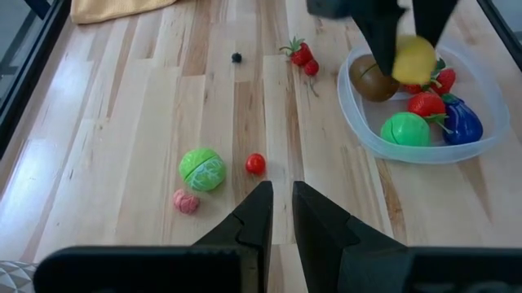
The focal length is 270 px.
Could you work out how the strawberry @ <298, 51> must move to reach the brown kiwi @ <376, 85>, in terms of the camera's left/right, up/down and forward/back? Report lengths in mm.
right by 86 mm; down by 63 mm; back by 60 mm

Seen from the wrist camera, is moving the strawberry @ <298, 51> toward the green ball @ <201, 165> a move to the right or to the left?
left

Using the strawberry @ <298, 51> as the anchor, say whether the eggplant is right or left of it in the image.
right

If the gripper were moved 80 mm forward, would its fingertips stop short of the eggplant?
yes

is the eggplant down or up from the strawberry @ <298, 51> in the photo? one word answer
down

